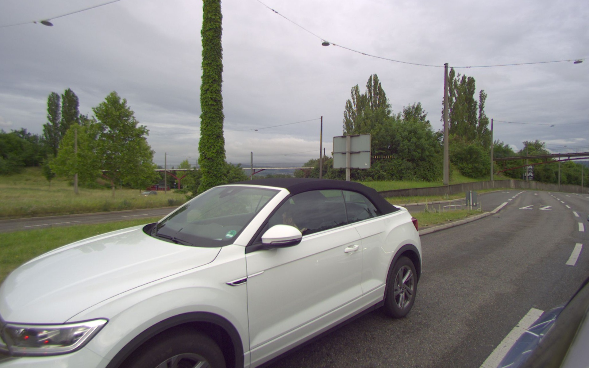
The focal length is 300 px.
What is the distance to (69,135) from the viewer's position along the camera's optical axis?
50.4 meters

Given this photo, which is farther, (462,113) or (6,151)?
(6,151)

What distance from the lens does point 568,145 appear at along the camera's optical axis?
57305mm

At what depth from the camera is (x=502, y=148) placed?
76.3 meters

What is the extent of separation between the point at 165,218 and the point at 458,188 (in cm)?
3312

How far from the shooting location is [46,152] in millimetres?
79053

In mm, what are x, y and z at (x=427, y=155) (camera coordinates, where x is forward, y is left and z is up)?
(32791, -14777, 2576)

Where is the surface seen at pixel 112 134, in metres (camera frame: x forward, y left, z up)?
(29.04, 17.01, 4.21)

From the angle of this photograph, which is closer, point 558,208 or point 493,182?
point 558,208

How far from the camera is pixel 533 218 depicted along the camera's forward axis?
12953mm

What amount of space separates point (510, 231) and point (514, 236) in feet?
3.33

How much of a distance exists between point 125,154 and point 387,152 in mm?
27132

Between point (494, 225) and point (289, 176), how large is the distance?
10298mm

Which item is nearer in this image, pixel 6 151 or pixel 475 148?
pixel 475 148

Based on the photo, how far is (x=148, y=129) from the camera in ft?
98.4

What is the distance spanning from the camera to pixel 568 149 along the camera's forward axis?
57.3 m

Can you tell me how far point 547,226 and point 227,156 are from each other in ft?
42.3

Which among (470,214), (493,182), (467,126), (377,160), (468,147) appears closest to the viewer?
(470,214)

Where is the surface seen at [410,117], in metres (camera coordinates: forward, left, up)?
(36.88, -14.49, 7.34)

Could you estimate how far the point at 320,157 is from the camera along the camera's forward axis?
1685 inches

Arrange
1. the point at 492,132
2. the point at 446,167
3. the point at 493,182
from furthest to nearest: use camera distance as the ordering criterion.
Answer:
the point at 492,132 > the point at 493,182 > the point at 446,167

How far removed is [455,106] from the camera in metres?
65.9

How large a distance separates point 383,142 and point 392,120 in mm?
2441
